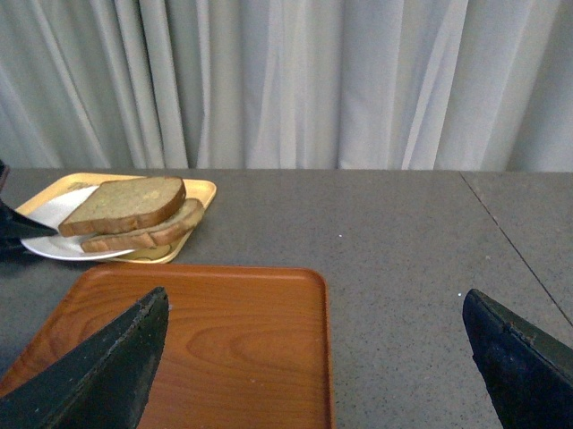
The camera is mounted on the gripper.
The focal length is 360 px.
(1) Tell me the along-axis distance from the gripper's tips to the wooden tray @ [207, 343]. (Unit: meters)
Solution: 0.174 meters
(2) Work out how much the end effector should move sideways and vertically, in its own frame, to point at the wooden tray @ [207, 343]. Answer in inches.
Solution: 3.5 inches left, 8.8 inches down
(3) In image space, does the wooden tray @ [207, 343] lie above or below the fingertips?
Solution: below
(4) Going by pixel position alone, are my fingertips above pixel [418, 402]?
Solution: yes
